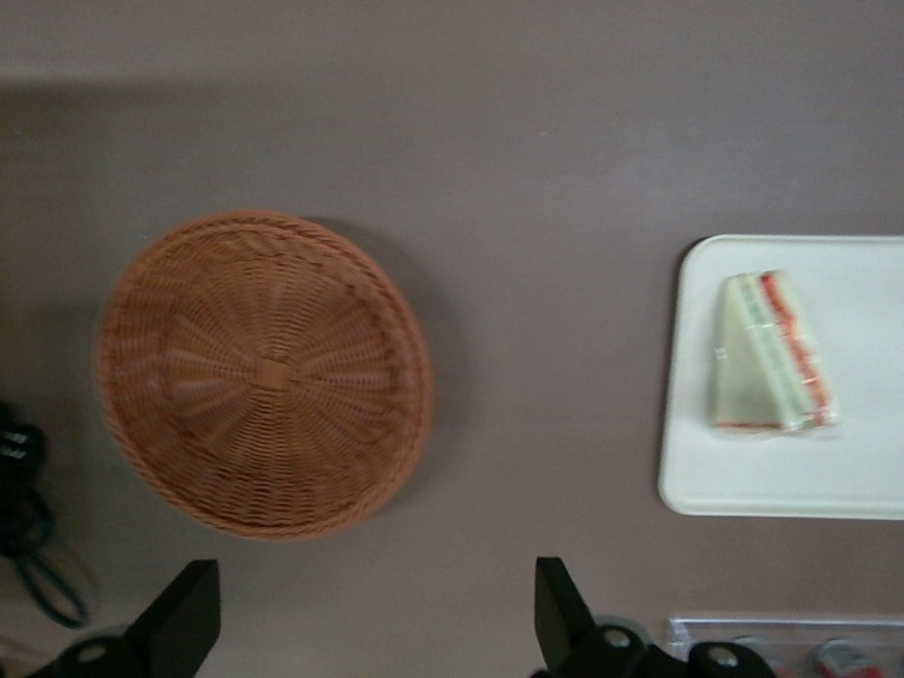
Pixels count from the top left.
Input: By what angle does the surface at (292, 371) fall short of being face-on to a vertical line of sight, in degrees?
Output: 3°.
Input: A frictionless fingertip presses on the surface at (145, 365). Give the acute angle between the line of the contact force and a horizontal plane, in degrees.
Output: 33°.
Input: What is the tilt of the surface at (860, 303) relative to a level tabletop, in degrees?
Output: 0°.
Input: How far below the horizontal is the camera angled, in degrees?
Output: 78°.
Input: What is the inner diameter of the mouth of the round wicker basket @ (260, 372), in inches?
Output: 10.8 in.
